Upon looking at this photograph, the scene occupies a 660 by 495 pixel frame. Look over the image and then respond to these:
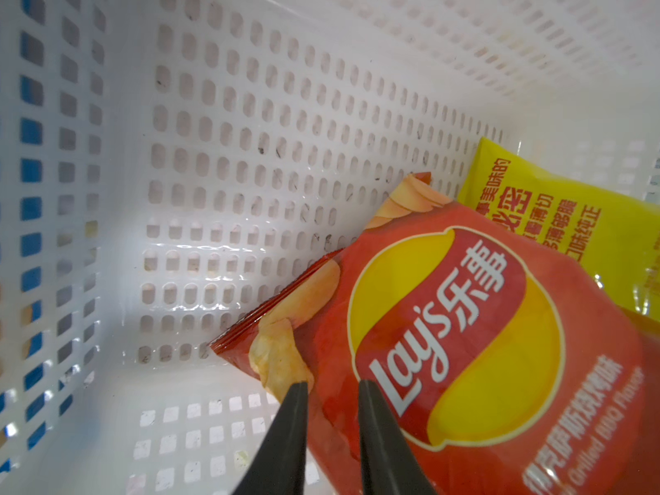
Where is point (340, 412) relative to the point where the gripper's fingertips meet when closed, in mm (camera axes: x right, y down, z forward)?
(3, 13, 15)

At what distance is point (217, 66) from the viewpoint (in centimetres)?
13.2

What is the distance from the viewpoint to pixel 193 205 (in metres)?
0.141

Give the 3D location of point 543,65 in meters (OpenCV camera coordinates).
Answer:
(0.130, -0.104, 0.165)

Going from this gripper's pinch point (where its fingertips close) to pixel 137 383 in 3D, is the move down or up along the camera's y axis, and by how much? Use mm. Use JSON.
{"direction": "down", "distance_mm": 19}

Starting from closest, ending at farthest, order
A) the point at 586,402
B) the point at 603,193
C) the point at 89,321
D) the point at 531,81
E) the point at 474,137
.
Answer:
1. the point at 586,402
2. the point at 89,321
3. the point at 603,193
4. the point at 531,81
5. the point at 474,137

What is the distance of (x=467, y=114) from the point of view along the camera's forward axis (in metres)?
0.205

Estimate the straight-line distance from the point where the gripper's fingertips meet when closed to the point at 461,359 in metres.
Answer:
0.049

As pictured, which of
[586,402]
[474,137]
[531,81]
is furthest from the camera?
[474,137]

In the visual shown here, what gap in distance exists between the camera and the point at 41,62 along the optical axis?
0.085 m

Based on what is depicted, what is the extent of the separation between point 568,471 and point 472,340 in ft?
0.134

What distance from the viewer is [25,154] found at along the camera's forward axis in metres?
0.084

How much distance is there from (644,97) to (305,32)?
0.217 meters

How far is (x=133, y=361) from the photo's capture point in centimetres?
14.7

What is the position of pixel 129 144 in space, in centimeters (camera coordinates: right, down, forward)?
(-9.1, -4.4, 12.6)

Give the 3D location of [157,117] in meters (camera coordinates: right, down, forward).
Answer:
(-0.079, -0.056, 0.127)

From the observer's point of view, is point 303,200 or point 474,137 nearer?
point 303,200

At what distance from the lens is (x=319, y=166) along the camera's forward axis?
164mm

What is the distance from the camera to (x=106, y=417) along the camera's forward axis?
137mm

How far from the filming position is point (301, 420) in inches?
3.11

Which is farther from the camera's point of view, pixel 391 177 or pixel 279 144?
pixel 391 177

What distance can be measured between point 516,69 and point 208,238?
0.209 meters

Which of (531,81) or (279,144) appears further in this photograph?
(531,81)

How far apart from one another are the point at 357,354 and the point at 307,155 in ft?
0.343

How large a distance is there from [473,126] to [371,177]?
3.92 inches

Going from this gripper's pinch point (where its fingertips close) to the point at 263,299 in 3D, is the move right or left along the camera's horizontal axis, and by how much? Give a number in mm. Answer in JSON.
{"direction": "left", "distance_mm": 41}

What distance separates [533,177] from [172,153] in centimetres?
20.8
